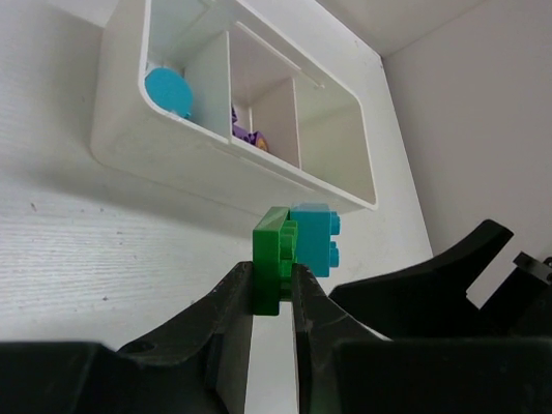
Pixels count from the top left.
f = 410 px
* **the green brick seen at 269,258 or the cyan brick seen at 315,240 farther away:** The cyan brick
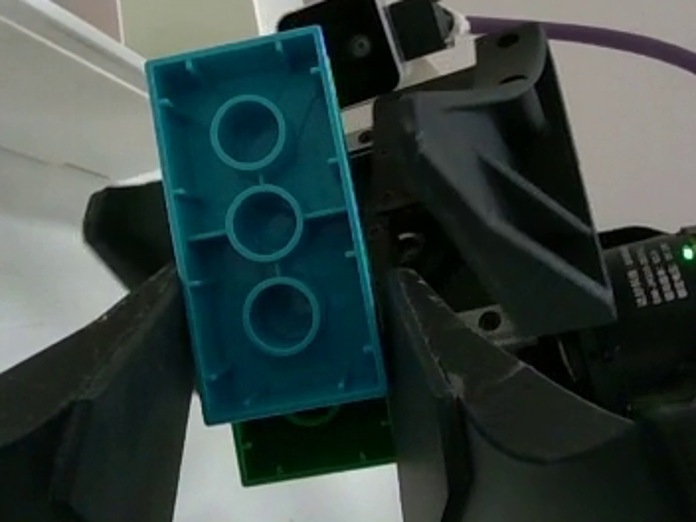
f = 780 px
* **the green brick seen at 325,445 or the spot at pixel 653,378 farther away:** The spot at pixel 653,378
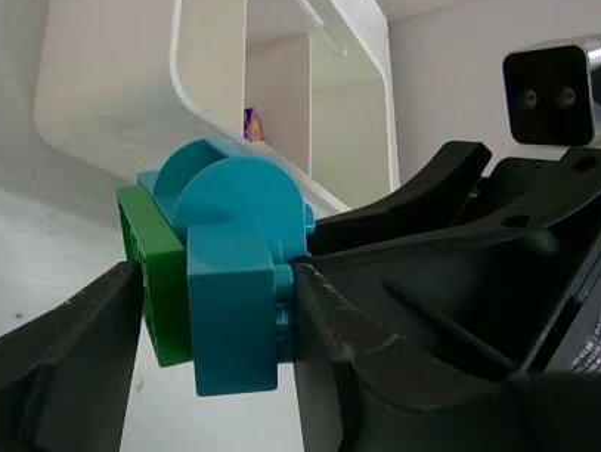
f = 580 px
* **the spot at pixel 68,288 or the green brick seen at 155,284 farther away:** The spot at pixel 68,288
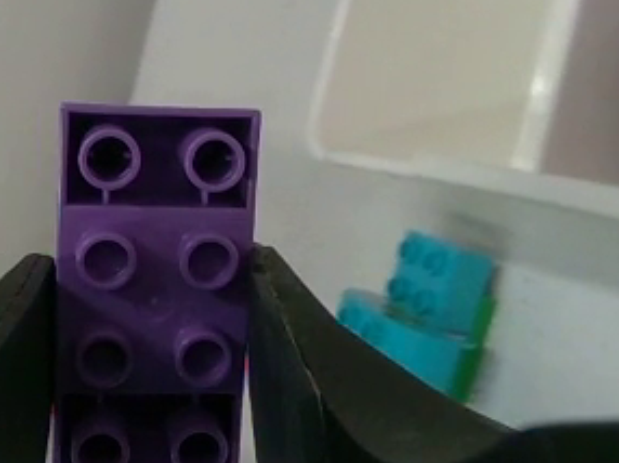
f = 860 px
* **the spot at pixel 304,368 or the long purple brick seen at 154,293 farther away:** The long purple brick seen at 154,293
